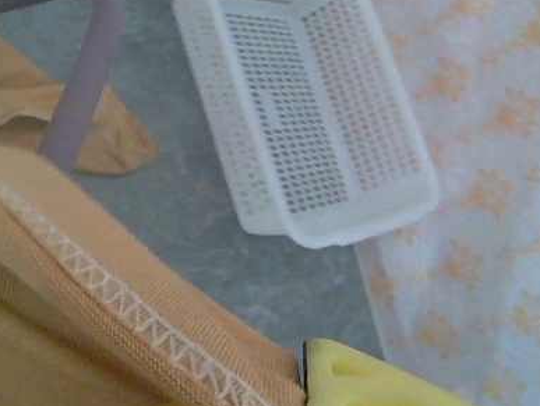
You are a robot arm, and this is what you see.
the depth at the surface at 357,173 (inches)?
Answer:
Approximately 27.3 inches.
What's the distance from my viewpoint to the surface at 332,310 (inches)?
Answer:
Depth: 24.4 inches.
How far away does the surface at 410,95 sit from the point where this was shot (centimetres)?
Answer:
That's 67.3 centimetres.
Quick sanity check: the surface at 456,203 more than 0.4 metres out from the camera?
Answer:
yes
